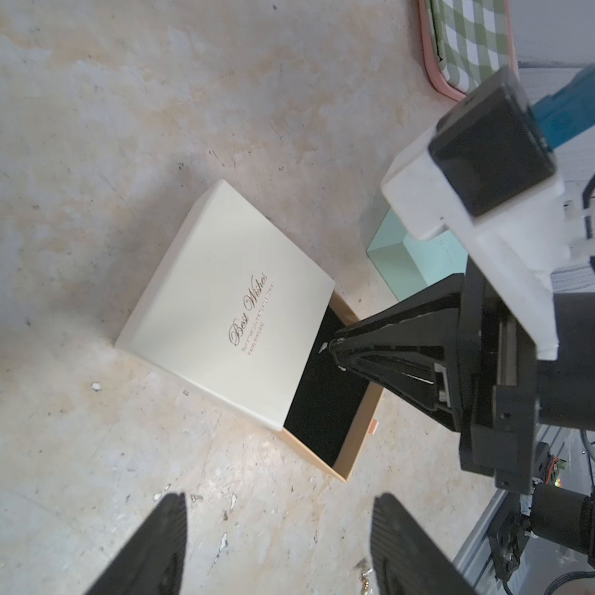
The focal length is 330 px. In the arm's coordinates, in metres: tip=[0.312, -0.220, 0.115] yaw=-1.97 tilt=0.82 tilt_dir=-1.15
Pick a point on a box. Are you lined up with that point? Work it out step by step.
Box: at (236, 315)
Going straight down, the gripper lands at: (156, 432)
Offset right in the image ≈ 0.026 m
Offset up in the image ≈ 0.057 m
Image right, in the arm's axes = (cos(yaw), sin(yaw)) = (cos(-1.97), sin(-1.97)) = (-0.389, -0.921)
Image up, in the arm's axes = (-sin(yaw), cos(yaw)) = (0.921, -0.389)
Move = offset right × image right + offset up × image up = 0.026 × (-0.389, -0.921) + 0.057 × (0.921, -0.389) = (0.042, -0.046) m
Target = tip + move = (0.312, -0.220) + (0.042, -0.046) = (0.354, -0.266) m
Distance to move = √(0.042² + (-0.046)²) = 0.062 m
Lined up (within 0.02 m)? 0.062 ≥ 0.02, so no
